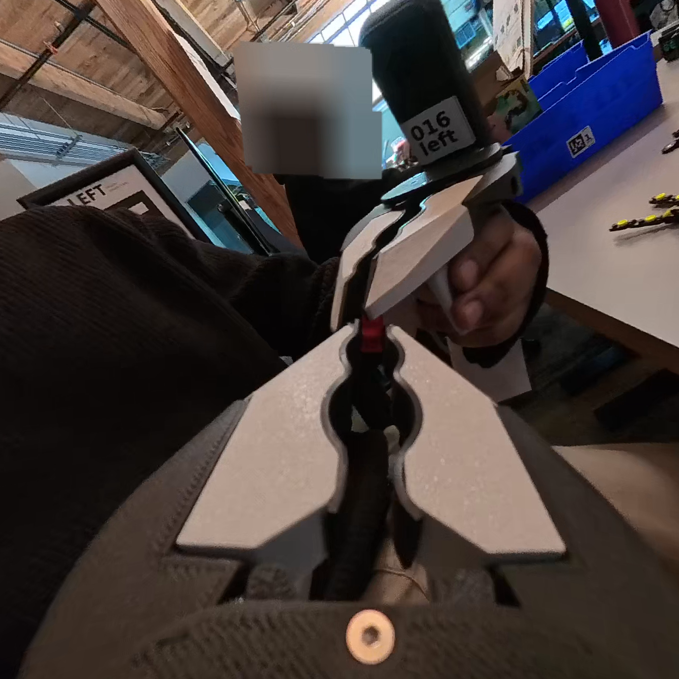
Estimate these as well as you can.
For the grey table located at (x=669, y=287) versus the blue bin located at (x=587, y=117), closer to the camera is the grey table.
